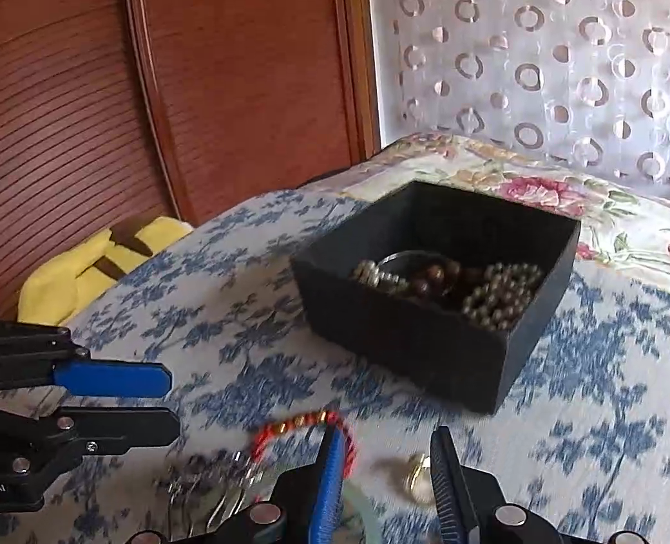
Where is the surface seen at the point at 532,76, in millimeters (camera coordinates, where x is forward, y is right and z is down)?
(1650, 931, -1032)

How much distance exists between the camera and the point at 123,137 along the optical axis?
79.0 cm

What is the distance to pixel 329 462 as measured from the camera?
9.4 centimetres

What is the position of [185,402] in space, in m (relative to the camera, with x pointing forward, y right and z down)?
(0.219, -0.093, 0.075)

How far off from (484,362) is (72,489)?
24.2 cm

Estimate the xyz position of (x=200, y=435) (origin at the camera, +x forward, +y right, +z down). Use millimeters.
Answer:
(197, -77, 86)

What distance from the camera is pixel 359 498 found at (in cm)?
15.3

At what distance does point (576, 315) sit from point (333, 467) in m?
0.206

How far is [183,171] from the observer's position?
91.4 centimetres

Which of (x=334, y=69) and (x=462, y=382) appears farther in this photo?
(x=334, y=69)

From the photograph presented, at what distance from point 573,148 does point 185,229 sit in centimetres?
186.2

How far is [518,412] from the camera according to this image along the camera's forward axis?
173mm

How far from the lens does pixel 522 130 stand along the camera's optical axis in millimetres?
1837

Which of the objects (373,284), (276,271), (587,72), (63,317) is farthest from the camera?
(587,72)

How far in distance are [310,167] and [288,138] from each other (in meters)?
0.142

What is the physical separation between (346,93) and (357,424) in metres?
1.318

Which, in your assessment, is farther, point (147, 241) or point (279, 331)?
point (147, 241)

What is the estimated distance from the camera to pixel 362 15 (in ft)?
6.288

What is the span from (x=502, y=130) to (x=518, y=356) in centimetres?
208.3

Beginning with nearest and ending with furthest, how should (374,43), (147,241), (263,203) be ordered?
(263,203), (147,241), (374,43)

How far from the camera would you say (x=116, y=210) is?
0.829 m

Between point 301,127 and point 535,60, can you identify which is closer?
point 301,127

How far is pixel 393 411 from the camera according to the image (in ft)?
0.624
